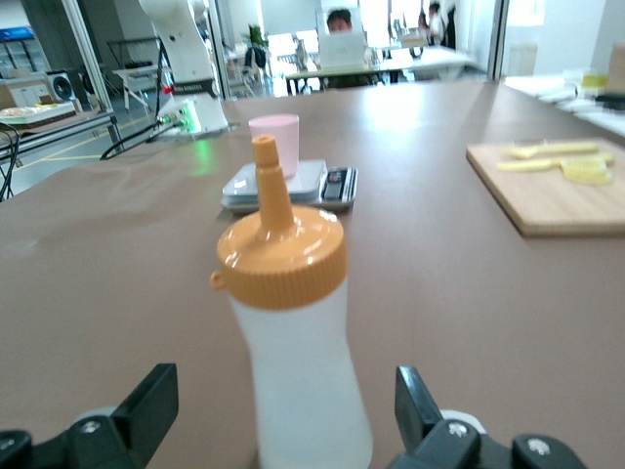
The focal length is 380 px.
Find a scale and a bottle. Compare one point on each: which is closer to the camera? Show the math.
Scale: at (317, 186), depth ≈ 55.6 cm
Bottle: at (283, 254), depth ≈ 13.8 cm
Comparison: 13.8 < 55.6
Answer: bottle
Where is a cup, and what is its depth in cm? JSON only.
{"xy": [283, 126], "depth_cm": 53.8}
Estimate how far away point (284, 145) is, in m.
0.554
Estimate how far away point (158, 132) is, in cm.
107.7
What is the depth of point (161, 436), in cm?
13.4
